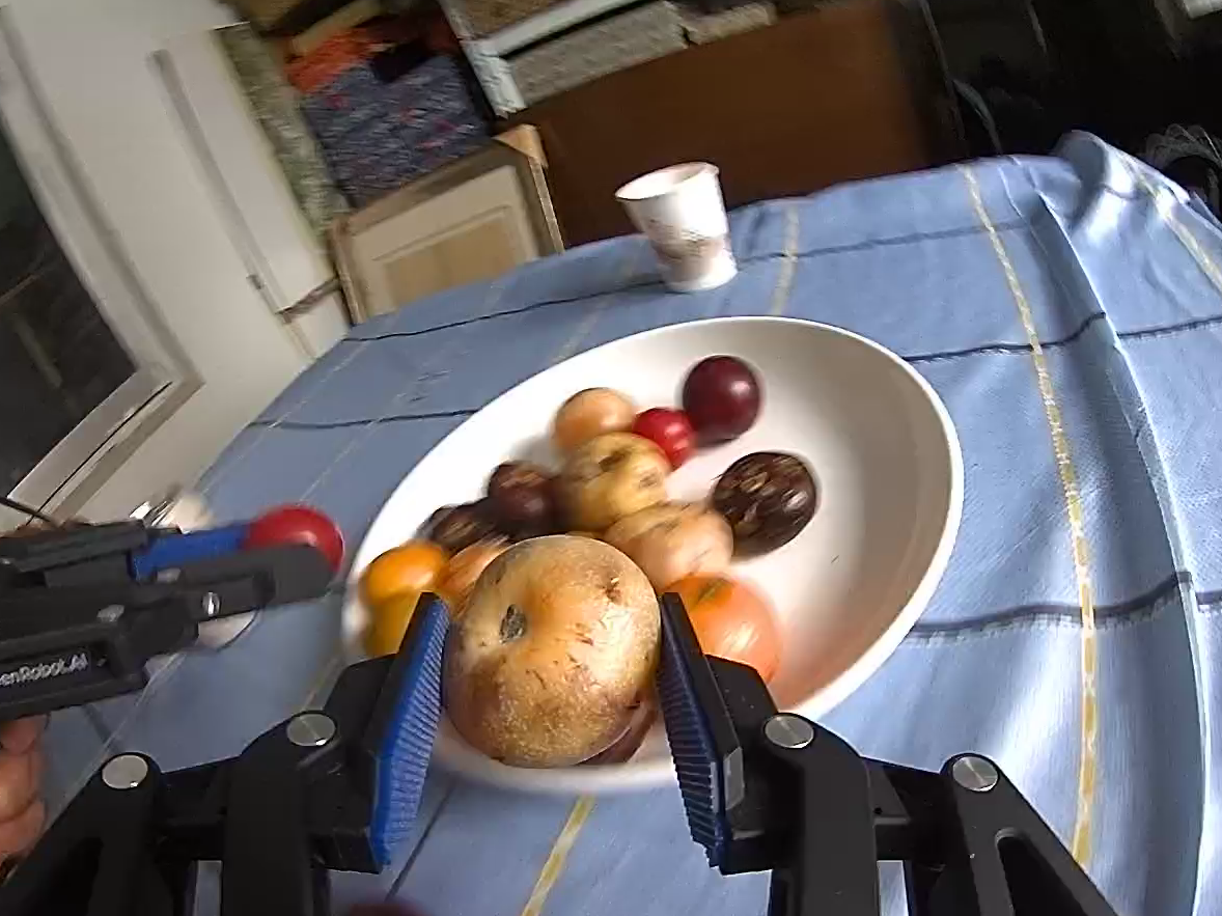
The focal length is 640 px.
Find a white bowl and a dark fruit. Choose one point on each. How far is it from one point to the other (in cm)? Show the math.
White bowl: pixel (845, 404), depth ~ 26.1 cm
Dark fruit: pixel (718, 394), depth ~ 27.6 cm
Difference in the image plane ~ 5.6 cm
Depth difference = 27.6 - 26.1 = 1.5 cm
Total distance = sqrt(difference in the image plane**2 + depth difference**2) = sqrt(5.6**2 + 1.5**2) = 5.8 cm
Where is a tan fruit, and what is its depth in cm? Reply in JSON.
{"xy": [551, 657], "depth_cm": 10.5}
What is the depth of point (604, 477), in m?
0.25
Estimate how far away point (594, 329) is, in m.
0.48
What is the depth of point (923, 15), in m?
0.78
